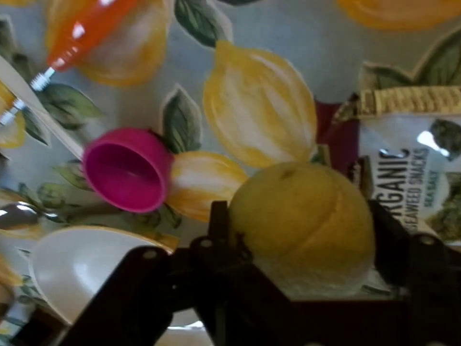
If I'm looking through this camera, how far away is the spoon? 32.4 cm
How wide should I open the fingers to get around the pink bowl? 5.9 cm
I'd like to know the distance between the spoon at x=16, y=215 and the white knife at x=27, y=101. 13.1 cm
